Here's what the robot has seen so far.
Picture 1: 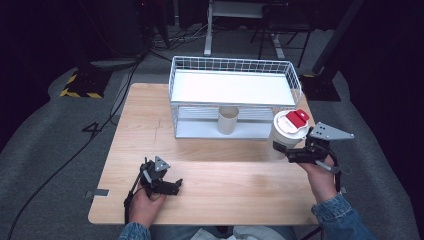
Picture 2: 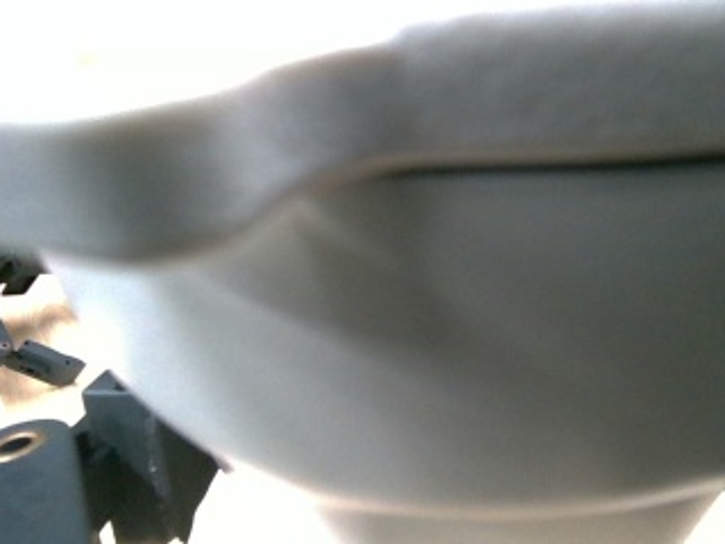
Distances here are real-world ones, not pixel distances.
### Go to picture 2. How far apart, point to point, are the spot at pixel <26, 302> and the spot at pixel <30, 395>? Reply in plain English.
My estimate is 11.2 centimetres.

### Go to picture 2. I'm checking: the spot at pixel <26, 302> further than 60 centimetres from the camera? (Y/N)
N.

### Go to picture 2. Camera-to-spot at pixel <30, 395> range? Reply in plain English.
Maybe 35.6 centimetres.

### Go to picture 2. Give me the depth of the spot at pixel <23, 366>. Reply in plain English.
Approximately 35.4 centimetres.

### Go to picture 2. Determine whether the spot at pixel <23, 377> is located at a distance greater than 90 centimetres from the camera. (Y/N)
N.

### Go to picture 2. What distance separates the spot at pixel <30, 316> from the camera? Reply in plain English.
41.9 centimetres or so.

